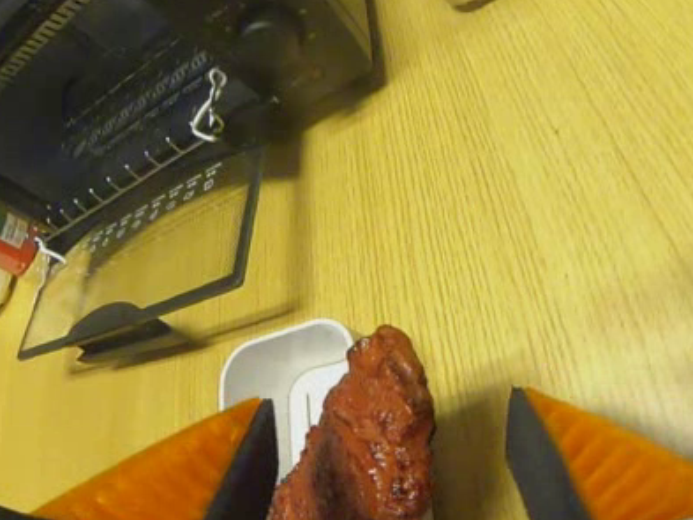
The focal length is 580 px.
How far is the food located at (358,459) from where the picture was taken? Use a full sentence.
The food located at (358,459) has a depth from the camera of 13.0 cm.
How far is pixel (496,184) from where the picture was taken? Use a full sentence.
Pixel (496,184) has a depth from the camera of 23.5 cm.
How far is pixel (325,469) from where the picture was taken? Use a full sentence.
Pixel (325,469) has a depth from the camera of 13.1 cm.
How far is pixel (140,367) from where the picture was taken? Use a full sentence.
Pixel (140,367) has a depth from the camera of 35.1 cm.
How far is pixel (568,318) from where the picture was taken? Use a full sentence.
Pixel (568,318) has a depth from the camera of 19.0 cm.
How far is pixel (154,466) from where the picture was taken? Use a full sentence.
Pixel (154,466) has a depth from the camera of 11.4 cm.
